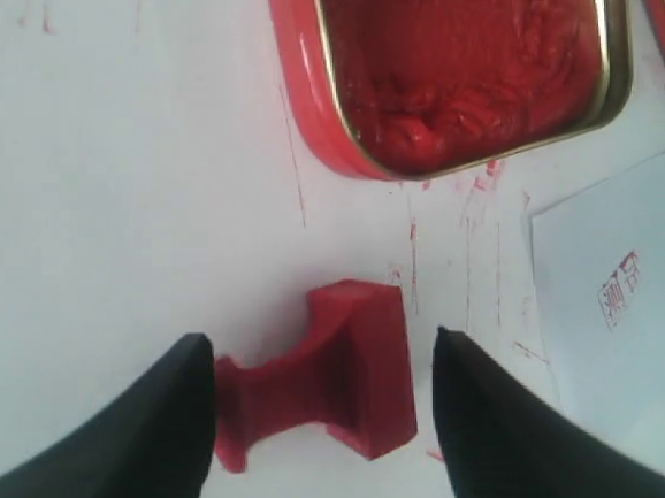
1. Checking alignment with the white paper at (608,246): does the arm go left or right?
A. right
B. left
A
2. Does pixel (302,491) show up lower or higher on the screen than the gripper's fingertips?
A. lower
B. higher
A
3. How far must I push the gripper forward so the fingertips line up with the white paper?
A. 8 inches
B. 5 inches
B
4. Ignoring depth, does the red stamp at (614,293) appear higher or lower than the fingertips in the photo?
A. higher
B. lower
A
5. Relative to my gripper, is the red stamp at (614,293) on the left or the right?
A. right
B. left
A
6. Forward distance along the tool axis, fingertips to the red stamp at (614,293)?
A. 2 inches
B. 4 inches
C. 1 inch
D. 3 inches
B
